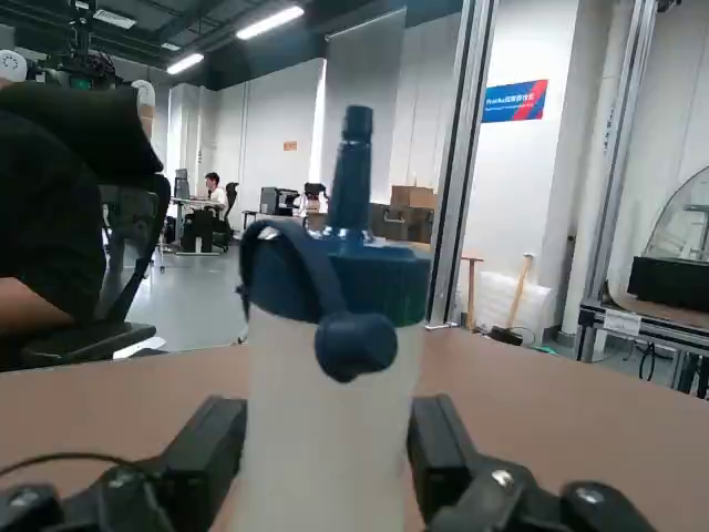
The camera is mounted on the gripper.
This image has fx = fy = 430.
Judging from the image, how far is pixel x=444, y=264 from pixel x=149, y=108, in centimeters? 160.6 cm
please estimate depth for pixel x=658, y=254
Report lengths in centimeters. 141.0 cm
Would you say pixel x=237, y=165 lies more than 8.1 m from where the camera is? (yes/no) no
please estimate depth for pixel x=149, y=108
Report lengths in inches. 68.9 in
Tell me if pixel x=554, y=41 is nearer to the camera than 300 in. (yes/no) yes
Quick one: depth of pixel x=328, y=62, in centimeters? 566.1 cm
